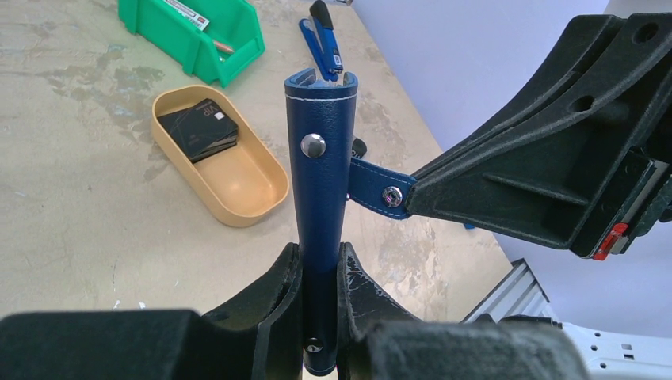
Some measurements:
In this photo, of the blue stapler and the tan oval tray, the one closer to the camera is the tan oval tray.
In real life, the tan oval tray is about 190 millimetres long.
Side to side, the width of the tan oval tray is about 107 millimetres.
